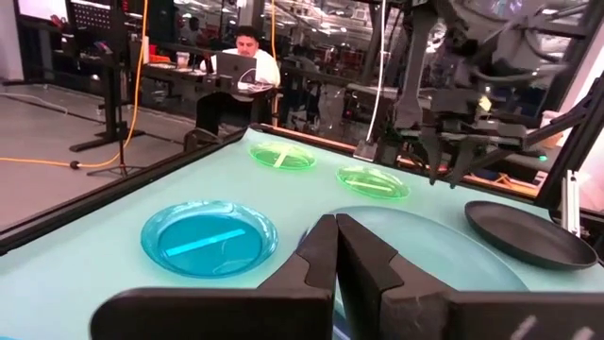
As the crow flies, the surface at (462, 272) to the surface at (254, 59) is 212 centimetres.
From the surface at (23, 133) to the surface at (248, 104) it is 184 centimetres.
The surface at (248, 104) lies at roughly 236 centimetres from the camera.
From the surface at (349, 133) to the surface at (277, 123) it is 103 centimetres.
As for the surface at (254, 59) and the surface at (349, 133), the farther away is the surface at (349, 133).
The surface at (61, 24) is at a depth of 187 centimetres.
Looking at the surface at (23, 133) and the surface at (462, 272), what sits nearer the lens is the surface at (462, 272).
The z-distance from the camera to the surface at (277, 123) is 272 centimetres.
